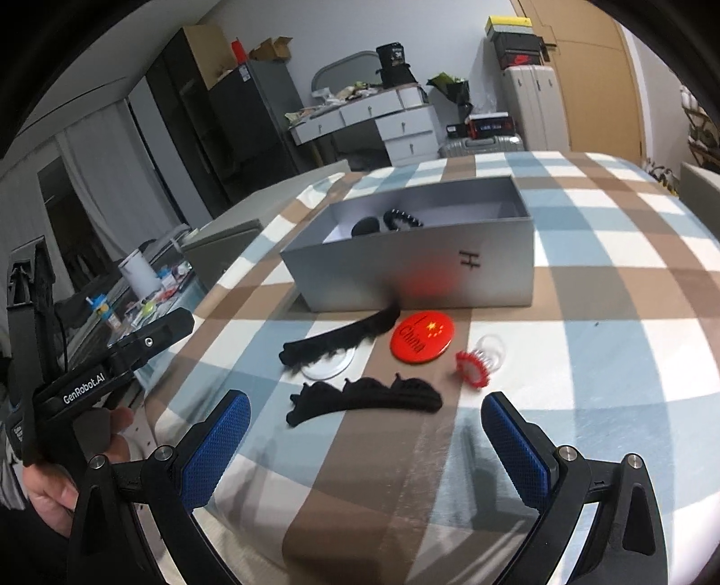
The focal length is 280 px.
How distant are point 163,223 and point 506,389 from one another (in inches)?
142.45

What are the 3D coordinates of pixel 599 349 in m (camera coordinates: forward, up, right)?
(0.121, -0.022, 0.138)

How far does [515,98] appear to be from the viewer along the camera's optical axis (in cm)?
107.9

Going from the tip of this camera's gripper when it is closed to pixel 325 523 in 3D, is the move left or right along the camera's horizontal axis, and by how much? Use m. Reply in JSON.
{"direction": "left", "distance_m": 0.022}

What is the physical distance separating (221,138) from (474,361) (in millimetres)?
2688

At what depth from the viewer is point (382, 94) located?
1.292 metres

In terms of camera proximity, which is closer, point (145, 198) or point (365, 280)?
point (365, 280)

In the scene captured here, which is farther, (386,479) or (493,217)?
(493,217)

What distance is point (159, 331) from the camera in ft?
0.421

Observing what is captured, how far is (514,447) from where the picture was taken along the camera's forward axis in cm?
7.6

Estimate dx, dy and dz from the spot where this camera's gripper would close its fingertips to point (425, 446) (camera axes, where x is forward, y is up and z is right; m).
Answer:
(-0.004, -0.030, 0.028)

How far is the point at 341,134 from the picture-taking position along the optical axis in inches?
75.79

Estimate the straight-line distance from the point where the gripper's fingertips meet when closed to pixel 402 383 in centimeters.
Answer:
2.7

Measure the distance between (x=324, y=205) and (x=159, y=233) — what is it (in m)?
3.157

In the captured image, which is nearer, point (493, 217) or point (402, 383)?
point (402, 383)

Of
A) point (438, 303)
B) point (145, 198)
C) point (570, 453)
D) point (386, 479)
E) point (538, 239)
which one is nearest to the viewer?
point (570, 453)

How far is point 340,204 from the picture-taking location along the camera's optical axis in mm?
266

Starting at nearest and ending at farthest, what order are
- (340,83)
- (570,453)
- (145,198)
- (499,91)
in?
1. (570,453)
2. (499,91)
3. (340,83)
4. (145,198)

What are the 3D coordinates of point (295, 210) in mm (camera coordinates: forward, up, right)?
(506, 200, -141)

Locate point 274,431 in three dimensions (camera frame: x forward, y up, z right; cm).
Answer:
(16.0, -7.6, -6.0)

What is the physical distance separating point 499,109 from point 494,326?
83.66 inches

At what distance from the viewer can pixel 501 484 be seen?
9.6 cm

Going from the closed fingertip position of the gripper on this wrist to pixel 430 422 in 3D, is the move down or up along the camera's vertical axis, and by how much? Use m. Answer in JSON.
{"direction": "down", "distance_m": 0.021}

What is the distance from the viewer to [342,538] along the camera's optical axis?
99mm

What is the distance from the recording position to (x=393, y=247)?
0.568 feet

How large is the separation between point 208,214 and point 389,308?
3.039 m

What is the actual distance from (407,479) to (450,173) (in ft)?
1.605
